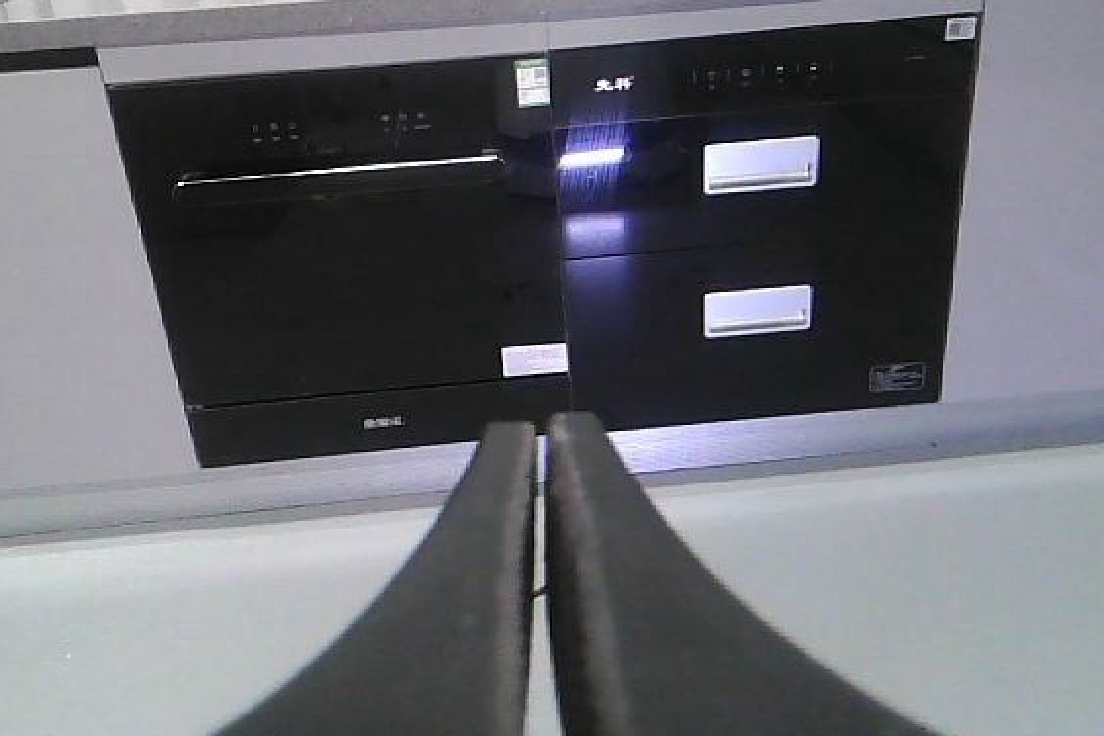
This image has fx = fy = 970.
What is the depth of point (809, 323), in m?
1.500
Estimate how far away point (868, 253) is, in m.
1.456
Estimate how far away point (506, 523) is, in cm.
9.1
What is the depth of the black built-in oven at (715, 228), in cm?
141.6
